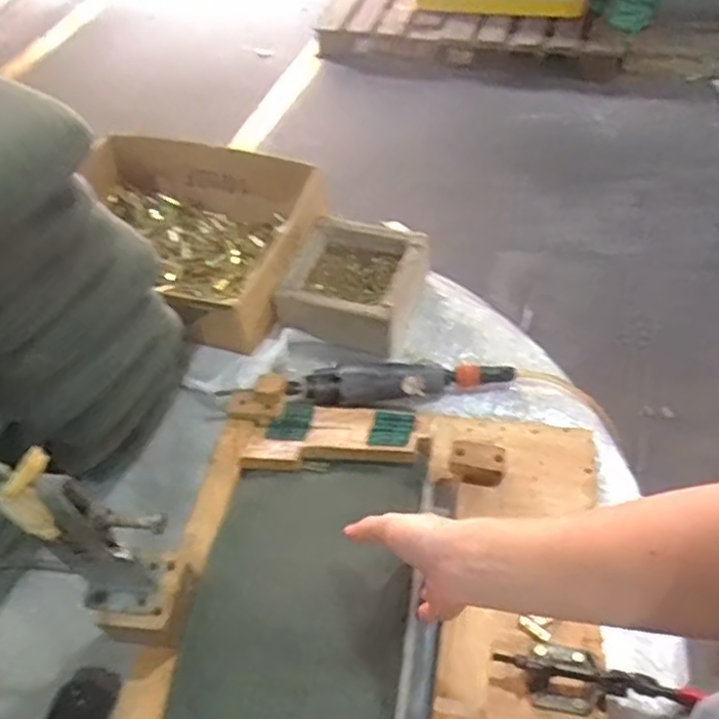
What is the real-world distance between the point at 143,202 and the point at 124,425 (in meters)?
0.474

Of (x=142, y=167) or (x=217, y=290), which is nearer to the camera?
(x=217, y=290)

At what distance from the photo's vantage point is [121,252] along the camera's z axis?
0.689 meters

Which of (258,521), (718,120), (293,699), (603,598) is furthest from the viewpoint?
(718,120)

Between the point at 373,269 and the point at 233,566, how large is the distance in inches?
19.19

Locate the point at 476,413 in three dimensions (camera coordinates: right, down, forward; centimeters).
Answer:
(14.6, 6.7, 88.7)

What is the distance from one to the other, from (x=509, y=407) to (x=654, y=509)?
0.447m

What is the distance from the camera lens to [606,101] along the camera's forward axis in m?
2.605

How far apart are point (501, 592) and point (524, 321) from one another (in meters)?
1.706

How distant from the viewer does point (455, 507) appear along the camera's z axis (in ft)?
2.484

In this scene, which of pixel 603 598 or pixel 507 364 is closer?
pixel 603 598

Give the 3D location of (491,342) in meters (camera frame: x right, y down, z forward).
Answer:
(0.175, -0.022, 0.951)

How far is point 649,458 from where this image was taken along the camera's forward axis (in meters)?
1.829

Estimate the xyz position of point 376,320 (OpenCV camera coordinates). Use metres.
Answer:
(0.021, -0.050, 0.903)

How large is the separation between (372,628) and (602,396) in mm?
1394

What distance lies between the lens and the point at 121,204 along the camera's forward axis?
1.114 m

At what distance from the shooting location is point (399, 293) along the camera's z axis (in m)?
0.949

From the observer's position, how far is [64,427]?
0.741 m

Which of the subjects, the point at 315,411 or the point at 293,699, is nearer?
the point at 293,699

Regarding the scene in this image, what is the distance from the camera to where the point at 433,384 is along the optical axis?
2.921 feet

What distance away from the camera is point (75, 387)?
2.382 feet

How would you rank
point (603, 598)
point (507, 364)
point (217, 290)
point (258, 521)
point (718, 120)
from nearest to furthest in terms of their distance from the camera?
1. point (603, 598)
2. point (258, 521)
3. point (507, 364)
4. point (217, 290)
5. point (718, 120)

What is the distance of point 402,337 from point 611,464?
0.307 m
